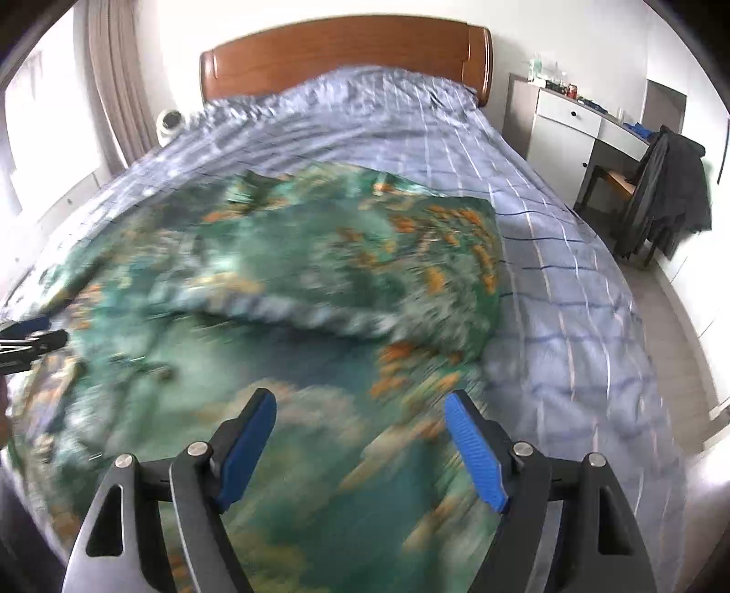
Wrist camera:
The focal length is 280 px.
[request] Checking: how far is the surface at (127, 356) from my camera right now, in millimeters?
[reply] That's 202 mm.
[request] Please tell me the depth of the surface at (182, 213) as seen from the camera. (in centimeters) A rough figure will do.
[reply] Close to 37 cm.
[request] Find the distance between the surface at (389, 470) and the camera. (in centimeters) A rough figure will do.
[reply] Roughly 14 cm.
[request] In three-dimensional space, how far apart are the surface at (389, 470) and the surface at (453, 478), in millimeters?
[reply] Estimated: 39 mm.
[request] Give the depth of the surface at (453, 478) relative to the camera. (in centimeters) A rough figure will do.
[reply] Estimated at 14 cm.
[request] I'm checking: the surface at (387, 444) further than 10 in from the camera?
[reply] No
